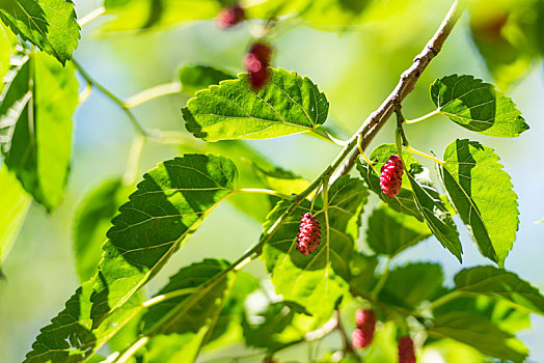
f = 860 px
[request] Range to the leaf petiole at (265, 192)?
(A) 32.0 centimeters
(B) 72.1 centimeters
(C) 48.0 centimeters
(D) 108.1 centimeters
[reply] A
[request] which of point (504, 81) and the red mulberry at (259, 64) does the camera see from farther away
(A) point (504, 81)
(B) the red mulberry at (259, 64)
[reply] A
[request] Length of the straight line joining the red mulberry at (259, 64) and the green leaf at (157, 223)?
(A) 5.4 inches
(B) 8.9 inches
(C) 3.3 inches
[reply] C
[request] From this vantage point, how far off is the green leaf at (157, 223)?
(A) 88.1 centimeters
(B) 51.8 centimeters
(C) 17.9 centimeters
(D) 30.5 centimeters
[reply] D
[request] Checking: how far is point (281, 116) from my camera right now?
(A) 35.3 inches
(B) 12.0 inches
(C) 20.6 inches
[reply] B
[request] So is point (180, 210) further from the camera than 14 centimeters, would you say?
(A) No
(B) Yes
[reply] B
